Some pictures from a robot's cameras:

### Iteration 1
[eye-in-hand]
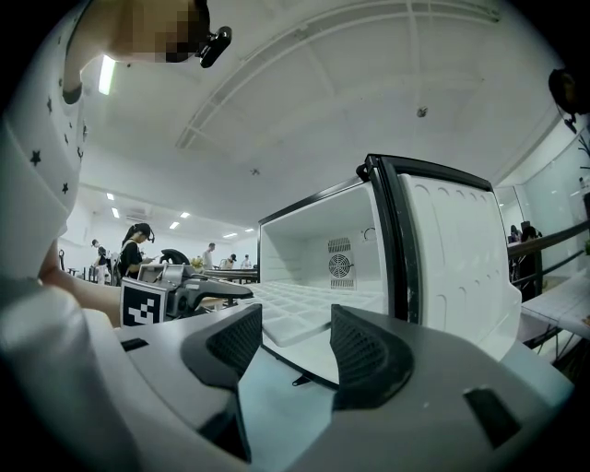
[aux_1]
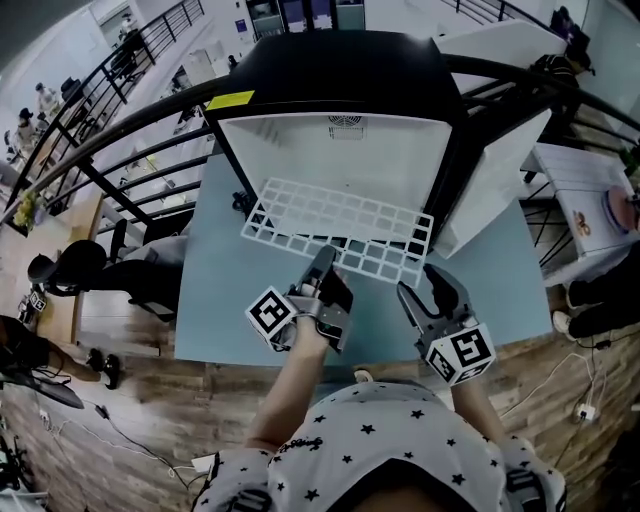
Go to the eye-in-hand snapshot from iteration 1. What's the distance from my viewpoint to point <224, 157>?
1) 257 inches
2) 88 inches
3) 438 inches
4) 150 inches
2

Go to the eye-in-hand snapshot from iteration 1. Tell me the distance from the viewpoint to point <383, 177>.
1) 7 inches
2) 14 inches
1


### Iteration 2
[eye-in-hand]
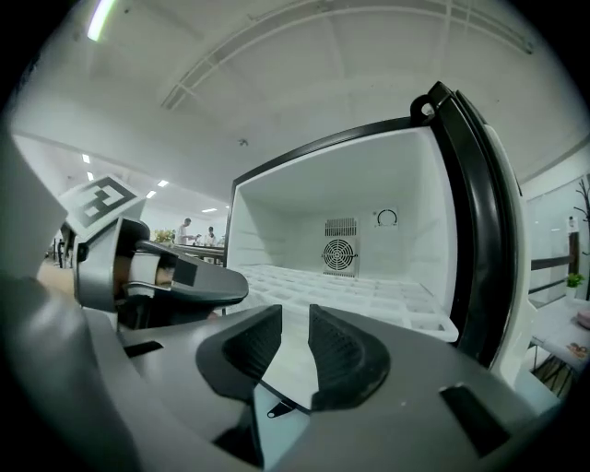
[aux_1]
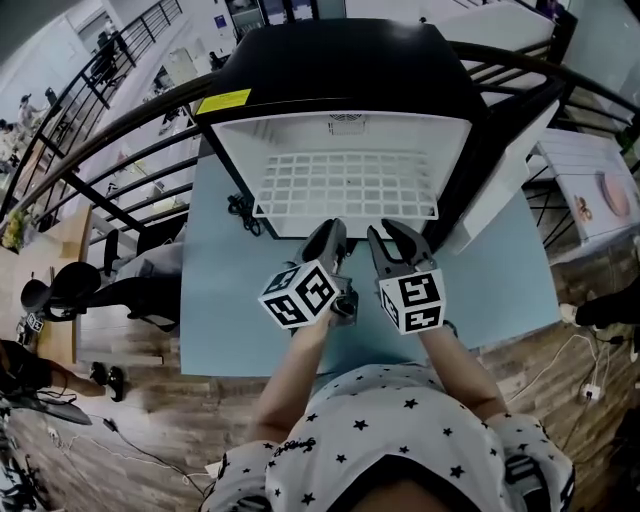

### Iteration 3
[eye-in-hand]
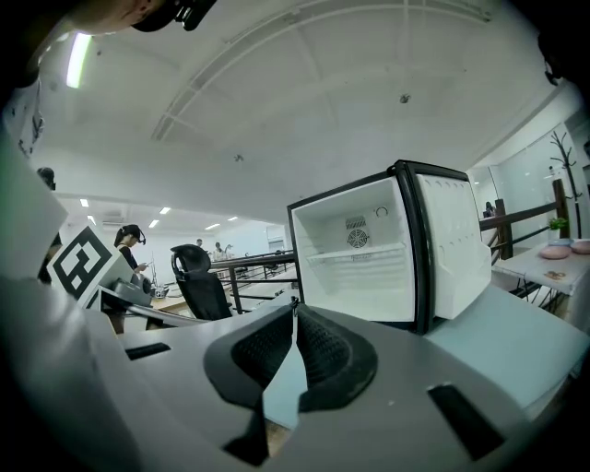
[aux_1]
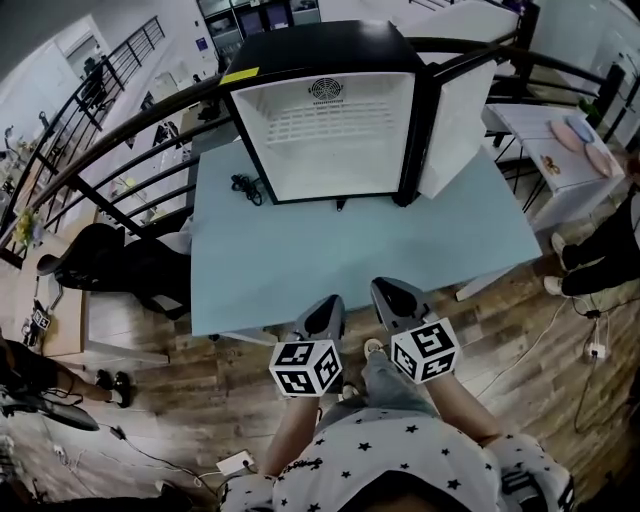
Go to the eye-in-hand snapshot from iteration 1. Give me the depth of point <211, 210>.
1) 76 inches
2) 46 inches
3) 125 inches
3

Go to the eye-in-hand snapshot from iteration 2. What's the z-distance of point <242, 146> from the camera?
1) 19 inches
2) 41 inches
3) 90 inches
3

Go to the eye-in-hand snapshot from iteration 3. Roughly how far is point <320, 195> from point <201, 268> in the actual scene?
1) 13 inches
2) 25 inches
2

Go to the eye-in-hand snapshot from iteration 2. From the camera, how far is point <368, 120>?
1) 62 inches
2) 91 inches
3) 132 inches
1

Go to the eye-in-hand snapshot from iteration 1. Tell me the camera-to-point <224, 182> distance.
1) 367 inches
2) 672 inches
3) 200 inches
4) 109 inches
4

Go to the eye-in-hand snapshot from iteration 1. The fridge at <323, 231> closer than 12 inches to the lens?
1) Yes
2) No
2

